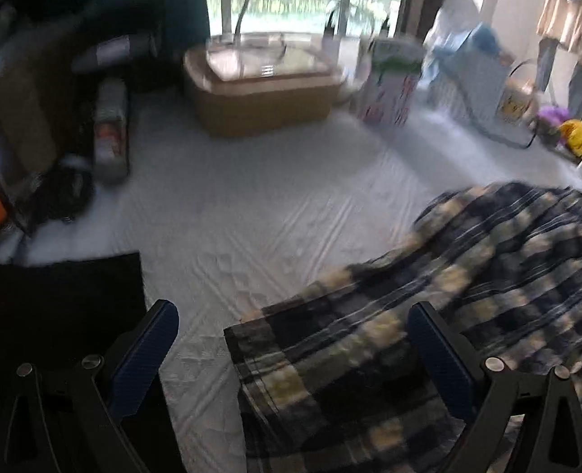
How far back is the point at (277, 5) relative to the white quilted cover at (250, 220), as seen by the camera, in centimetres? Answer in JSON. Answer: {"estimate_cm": 112.3}
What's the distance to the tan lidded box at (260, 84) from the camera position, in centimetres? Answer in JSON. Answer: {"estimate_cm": 21.5}
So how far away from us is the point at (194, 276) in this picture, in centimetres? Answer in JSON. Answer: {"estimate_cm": 16.3}
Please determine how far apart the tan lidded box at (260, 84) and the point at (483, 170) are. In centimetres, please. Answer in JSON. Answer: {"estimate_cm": 25.4}
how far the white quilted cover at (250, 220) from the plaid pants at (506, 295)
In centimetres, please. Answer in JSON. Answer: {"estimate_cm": 19.0}
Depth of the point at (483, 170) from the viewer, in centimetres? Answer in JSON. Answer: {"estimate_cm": 25.3}
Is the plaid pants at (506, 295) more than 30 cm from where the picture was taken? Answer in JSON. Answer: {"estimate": false}
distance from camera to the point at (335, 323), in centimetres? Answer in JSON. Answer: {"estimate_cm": 11.6}
